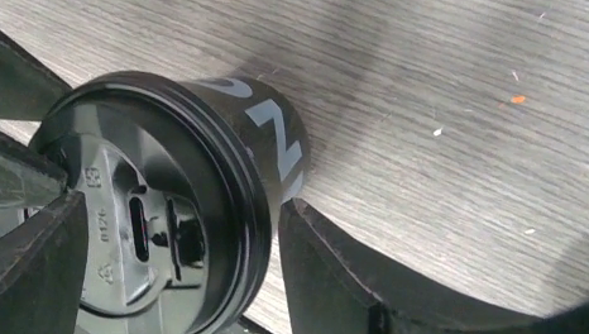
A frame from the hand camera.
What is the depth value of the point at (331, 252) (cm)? 10.4
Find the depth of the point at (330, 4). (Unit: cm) 22.3
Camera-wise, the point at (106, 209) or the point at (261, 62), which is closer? point at (106, 209)
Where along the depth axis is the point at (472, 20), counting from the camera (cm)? 20.9
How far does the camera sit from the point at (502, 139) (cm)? 21.8
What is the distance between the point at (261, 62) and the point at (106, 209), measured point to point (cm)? 10.9
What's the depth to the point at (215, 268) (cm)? 14.6
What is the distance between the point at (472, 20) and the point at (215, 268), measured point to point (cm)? 13.2
